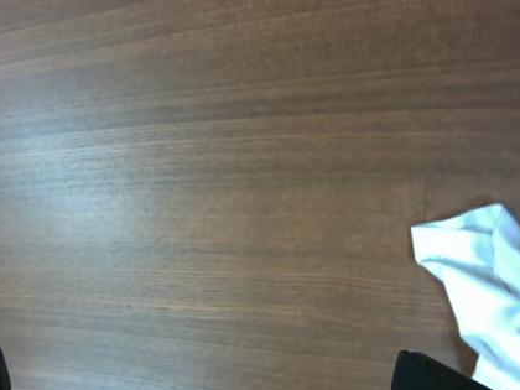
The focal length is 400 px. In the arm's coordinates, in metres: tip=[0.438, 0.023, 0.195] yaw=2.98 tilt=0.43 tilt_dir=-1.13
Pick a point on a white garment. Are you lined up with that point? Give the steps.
White garment: at (510, 308)
Going straight down, the gripper lands at: (282, 247)
Error right in the image ~ 0.136 m
Error up in the image ~ -0.028 m
Image right, in the arm's axes = (cos(yaw), sin(yaw)) = (cos(2.98), sin(2.98)) = (-0.987, 0.161)
Image up, in the arm's axes = (-sin(yaw), cos(yaw)) = (-0.161, -0.987)
Move = error right * image right + error up * image up = 0.136 * (-0.987, 0.161) + (-0.028) * (-0.161, -0.987) = (-0.130, 0.050) m
Goal = tip + move = (0.438, 0.023) + (-0.130, 0.050) = (0.308, 0.073) m
Distance to move = sqrt((-0.130)**2 + 0.050**2) = 0.139 m
Lined up (within 0.02 m)? 0.139 >= 0.02, so no
